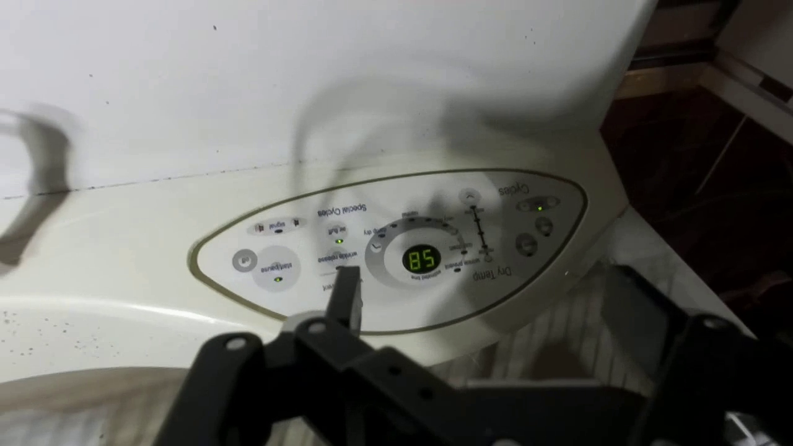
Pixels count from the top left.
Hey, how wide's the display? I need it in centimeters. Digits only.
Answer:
3.2
